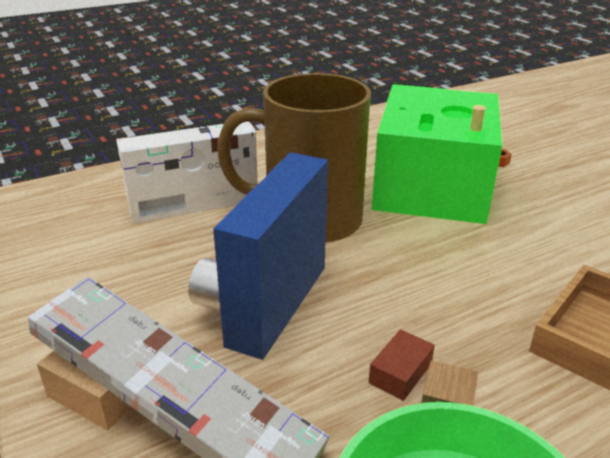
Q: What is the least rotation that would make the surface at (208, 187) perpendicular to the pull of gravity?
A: About 90°
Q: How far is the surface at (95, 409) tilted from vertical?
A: About 0°
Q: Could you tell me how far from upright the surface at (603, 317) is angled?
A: About 90°
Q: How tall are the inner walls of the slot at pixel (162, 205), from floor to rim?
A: About 1.3cm
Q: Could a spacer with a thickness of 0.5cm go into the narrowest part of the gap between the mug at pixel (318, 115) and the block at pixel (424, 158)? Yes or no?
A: Yes
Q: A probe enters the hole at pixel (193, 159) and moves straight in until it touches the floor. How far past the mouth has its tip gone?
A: About 0.4cm
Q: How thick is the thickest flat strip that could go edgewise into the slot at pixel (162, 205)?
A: About 1.5cm
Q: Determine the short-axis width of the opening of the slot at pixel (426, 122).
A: About 1.1cm
